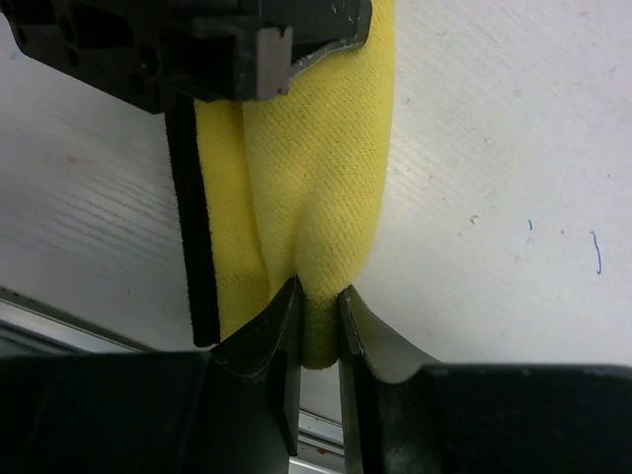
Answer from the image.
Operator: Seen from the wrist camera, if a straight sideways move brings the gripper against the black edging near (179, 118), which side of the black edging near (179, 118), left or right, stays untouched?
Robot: Left
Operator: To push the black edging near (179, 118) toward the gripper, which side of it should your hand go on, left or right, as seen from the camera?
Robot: Left
